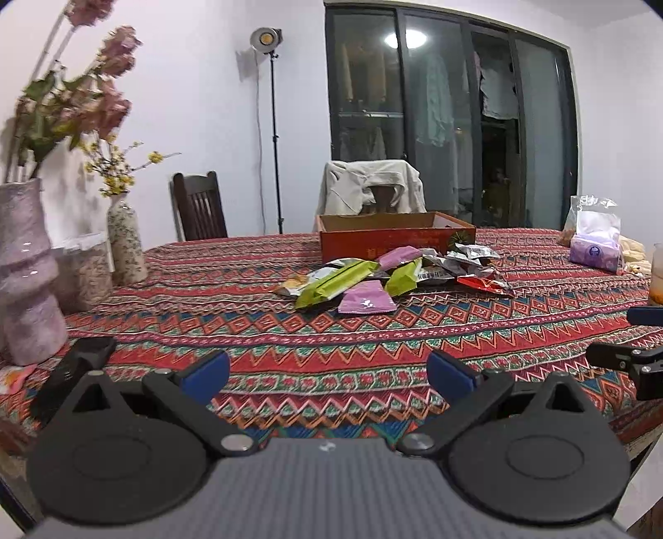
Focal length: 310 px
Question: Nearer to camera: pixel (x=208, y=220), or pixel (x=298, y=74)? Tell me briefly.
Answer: Pixel (x=208, y=220).

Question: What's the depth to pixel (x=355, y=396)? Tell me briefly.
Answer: I'd say 0.25m.

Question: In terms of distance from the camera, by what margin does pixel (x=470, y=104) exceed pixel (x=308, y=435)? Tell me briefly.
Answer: 1.79m more distance.

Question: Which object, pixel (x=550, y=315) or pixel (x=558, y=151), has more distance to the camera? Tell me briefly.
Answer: Pixel (x=558, y=151) is further.

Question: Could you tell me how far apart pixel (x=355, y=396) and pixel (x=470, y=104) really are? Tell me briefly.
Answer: About 2.54m.

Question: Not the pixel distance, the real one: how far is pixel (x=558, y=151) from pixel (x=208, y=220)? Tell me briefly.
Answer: Looks like 2.90m.

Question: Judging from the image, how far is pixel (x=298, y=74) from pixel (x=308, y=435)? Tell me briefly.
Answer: Roughly 2.24m.

